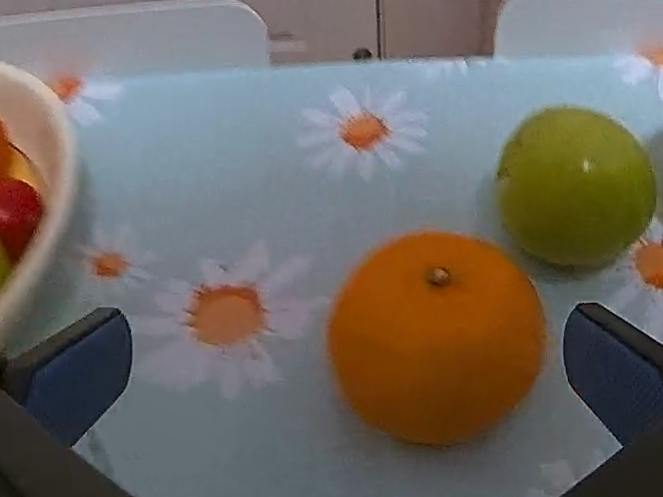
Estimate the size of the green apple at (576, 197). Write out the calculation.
Physical size ≈ 5.3 cm
Opposite edges: (576, 107), (576, 267)
Apparent size = 267 - 107 = 160 px
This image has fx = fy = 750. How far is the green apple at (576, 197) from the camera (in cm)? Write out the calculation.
Distance = focal length × physical size / apparent size = 750 × 5.3 / 160 = 24.8 cm
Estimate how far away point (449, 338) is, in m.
0.185
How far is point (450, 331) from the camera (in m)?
0.186
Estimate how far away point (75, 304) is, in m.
0.251
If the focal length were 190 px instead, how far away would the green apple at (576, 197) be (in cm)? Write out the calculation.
Distance = focal length × physical size / apparent size = 190 × 5.3 / 160 = 6.3 cm
